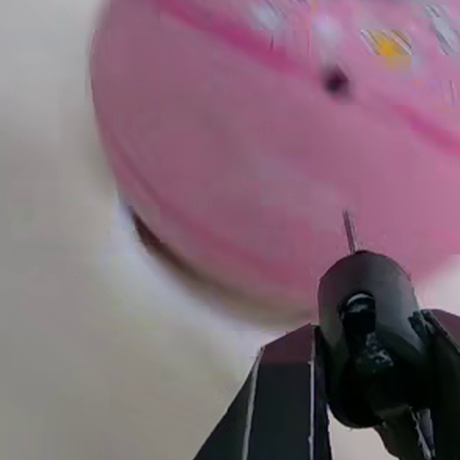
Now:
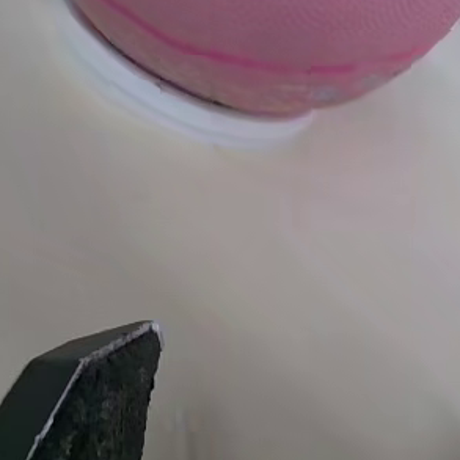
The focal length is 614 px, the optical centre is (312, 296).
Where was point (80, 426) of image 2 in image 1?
on the gripper
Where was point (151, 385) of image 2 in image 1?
on the gripper
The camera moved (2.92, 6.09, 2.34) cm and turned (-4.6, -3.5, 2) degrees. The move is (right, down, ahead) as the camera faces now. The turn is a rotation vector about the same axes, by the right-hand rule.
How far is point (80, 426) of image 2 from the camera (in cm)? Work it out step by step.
In image 1: it moves with the camera, so can't triangulate
Estimated depth ~ 7.1 cm
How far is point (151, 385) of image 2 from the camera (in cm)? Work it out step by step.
In image 1: it moves with the camera, so can't triangulate
Estimated depth ~ 10.2 cm
